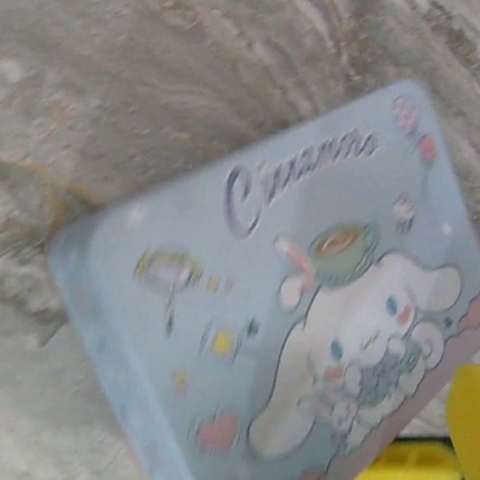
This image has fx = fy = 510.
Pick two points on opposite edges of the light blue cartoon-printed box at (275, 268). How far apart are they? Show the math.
Actual size: about 12.9 cm
Edges: (227, 157), (362, 468)
Size in the image = sqrt((362 - 227)^2 + (468 - 157)^2) = 339 px
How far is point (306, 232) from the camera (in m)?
0.189
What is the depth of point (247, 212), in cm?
17.7
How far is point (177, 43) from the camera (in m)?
0.260
